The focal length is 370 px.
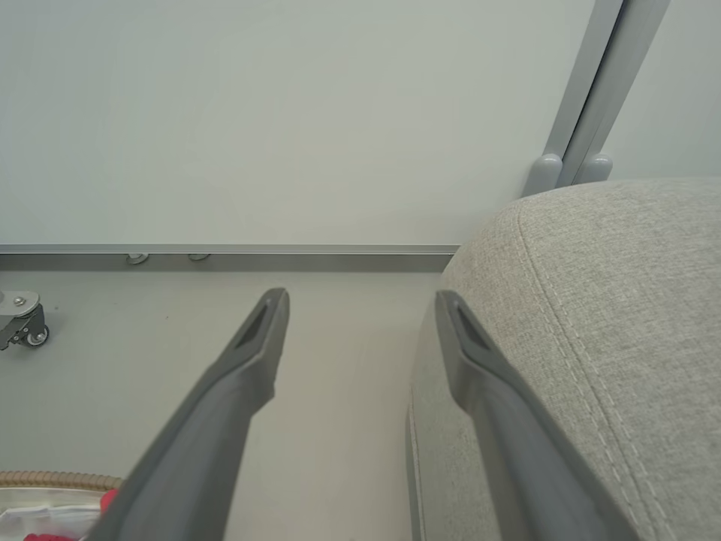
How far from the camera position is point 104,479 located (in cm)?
27.3

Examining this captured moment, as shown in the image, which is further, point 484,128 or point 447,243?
point 447,243

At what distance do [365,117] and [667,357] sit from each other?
0.40 metres

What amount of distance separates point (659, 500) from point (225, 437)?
0.454 feet

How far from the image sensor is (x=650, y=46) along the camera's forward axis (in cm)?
40.0

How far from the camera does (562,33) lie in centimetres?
39.4

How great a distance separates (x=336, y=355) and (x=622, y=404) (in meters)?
0.42

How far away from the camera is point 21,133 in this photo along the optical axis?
45.0 cm

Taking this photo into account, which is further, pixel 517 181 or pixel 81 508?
pixel 517 181

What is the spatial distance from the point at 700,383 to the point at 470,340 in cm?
11.0

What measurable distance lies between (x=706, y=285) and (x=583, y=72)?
14.48 inches

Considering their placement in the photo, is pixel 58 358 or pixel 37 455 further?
pixel 58 358

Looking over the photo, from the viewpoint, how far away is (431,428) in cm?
25.8

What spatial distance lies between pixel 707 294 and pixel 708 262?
2.2 cm

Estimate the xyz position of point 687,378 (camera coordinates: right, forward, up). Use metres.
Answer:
(0.121, 0.136, -0.040)

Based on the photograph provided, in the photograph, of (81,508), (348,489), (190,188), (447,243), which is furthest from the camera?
(447,243)

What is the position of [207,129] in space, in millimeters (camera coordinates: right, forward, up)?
(-193, 458, 178)

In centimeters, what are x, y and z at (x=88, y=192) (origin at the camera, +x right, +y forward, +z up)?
(-39.6, 51.5, 11.3)

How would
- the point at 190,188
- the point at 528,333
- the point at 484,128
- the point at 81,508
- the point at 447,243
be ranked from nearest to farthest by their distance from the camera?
1. the point at 528,333
2. the point at 81,508
3. the point at 484,128
4. the point at 190,188
5. the point at 447,243

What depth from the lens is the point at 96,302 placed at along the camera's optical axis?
23.41 inches

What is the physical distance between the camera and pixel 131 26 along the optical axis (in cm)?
37.7

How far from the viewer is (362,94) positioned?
433 millimetres

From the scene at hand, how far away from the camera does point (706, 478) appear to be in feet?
0.38
